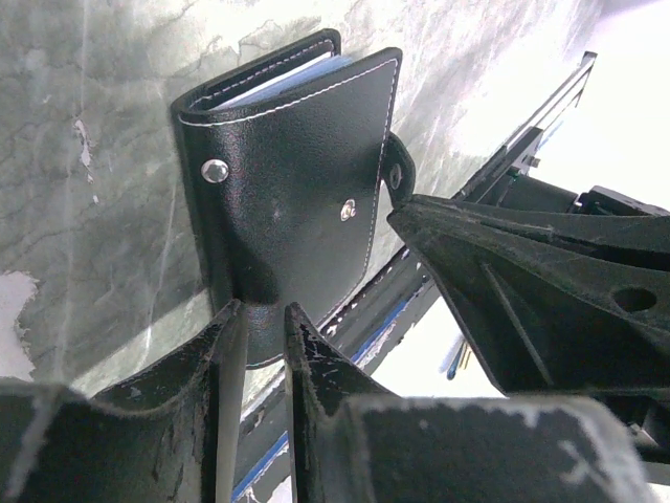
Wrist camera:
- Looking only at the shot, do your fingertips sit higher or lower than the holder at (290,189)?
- lower
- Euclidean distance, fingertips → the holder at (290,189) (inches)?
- 1.6 inches
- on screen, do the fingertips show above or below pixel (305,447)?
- above
